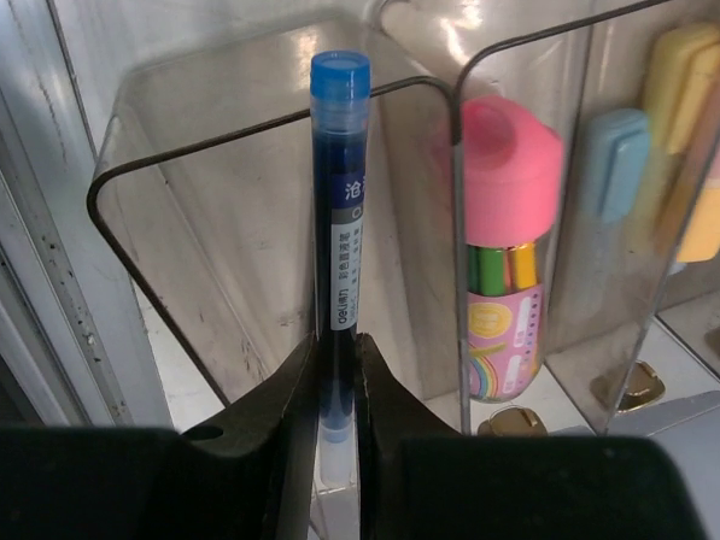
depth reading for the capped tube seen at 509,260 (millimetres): 167
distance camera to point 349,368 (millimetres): 101
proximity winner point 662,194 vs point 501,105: point 501,105
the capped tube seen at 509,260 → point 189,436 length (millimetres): 149
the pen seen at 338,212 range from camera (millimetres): 97
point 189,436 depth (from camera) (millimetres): 33
